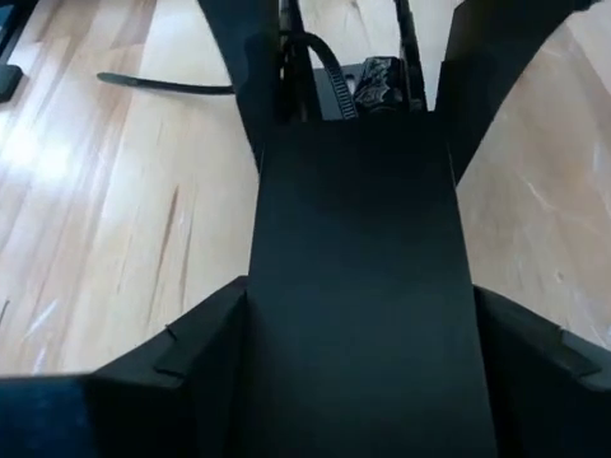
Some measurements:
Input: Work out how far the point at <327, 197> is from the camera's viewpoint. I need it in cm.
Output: about 9.6 centimetres
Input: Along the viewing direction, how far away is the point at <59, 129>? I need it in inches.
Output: about 8.1 inches
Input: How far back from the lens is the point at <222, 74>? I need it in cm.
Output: about 20.6 centimetres
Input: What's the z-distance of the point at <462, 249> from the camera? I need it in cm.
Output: about 8.5 centimetres
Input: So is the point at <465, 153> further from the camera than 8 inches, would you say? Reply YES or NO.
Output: NO
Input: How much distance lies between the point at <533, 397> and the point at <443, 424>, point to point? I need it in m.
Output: about 0.016 metres
